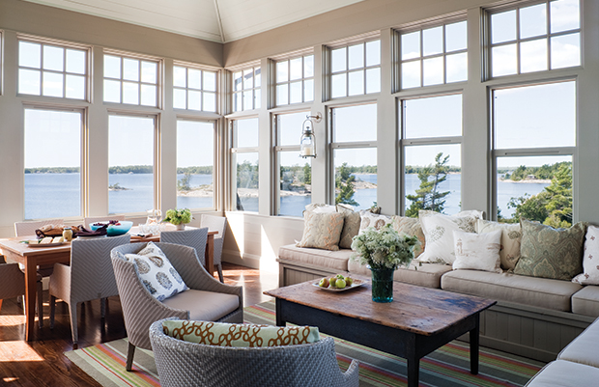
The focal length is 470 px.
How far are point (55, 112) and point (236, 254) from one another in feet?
10.5

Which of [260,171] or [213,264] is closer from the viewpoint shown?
[213,264]

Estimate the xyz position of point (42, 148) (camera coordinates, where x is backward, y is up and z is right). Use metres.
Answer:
(-5.79, 0.56, -3.20)

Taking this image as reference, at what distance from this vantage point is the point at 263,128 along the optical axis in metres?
6.80

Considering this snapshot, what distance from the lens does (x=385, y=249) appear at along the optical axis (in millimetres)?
3119

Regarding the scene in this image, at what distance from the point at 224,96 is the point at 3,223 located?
3.55 metres

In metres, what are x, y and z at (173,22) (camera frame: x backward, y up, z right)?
(-6.67, 2.45, -1.81)

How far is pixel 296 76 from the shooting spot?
6.50m

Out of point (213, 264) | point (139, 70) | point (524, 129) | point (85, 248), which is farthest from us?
point (139, 70)

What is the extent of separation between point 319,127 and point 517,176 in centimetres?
254

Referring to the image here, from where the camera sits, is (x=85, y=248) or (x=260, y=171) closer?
(x=85, y=248)

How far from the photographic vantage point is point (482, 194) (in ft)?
15.3

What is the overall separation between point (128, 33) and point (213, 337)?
5.67m

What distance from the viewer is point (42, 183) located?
579cm

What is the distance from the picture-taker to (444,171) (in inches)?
199

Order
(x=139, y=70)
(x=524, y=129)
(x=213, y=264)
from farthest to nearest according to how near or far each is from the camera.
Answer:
(x=139, y=70)
(x=213, y=264)
(x=524, y=129)

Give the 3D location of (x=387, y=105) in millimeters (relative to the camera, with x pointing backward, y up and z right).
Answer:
(-5398, 1019, 1024)

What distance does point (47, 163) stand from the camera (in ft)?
19.1

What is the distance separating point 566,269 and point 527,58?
2.05m

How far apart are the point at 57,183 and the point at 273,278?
3026mm

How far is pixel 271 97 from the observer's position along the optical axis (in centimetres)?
676

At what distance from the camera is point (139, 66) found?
6.56 meters

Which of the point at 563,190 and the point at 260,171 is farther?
the point at 260,171
